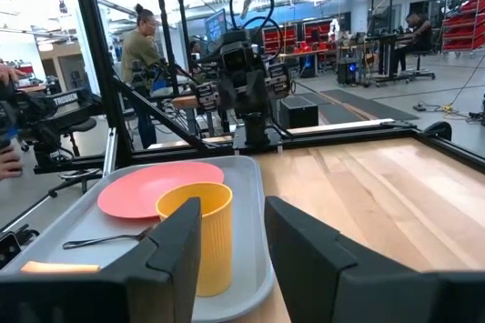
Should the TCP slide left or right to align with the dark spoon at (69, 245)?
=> Left!
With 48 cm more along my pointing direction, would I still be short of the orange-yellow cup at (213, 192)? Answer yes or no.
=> no
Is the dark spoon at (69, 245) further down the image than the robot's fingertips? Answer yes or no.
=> Yes.
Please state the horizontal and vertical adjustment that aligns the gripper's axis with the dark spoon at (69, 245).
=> Aligning the claw with the dark spoon at (69, 245) in the gripper's frame takes 0.221 m left and 0.219 m down.
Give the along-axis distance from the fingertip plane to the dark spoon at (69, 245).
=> I'd say 0.272 m.
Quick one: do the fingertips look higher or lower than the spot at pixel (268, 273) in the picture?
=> In the picture, the fingertips appear higher than the spot at pixel (268, 273).
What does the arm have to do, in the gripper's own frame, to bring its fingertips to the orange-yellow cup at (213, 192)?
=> Go 0.007 m left, 0.094 m down and 0.201 m forward.
